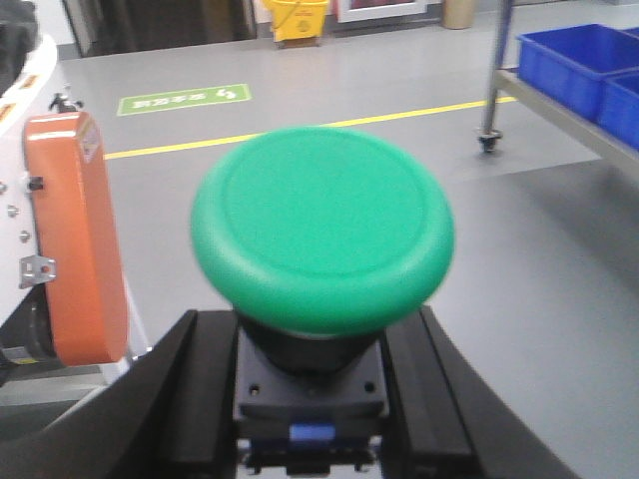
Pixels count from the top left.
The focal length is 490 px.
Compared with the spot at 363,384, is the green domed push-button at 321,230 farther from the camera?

No

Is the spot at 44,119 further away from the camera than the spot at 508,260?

No

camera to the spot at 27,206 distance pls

79.9 centimetres

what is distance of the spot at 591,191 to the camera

197.6 centimetres

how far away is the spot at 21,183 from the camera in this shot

78.7 centimetres

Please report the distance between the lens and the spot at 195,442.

8.4 centimetres

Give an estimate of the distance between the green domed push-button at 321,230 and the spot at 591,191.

220.9 centimetres

